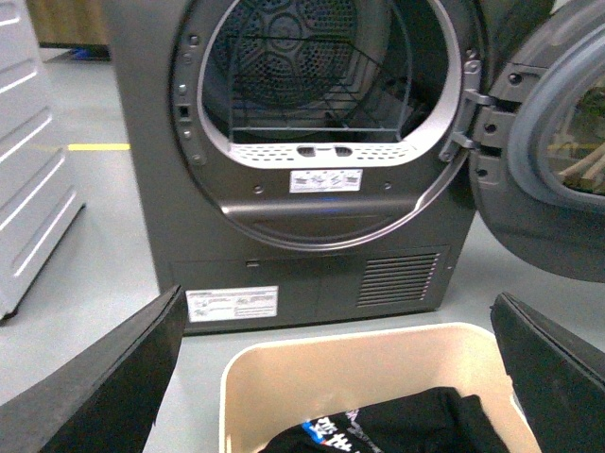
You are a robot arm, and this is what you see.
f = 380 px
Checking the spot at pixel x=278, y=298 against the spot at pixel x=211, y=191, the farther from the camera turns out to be the spot at pixel x=278, y=298.
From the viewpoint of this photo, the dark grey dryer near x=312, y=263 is 68.8 centimetres away.
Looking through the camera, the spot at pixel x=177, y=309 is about 9.3 centimetres away.
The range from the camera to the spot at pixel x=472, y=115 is 58.4 centimetres.
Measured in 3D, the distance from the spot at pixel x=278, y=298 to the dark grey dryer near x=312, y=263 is 9.6 centimetres.
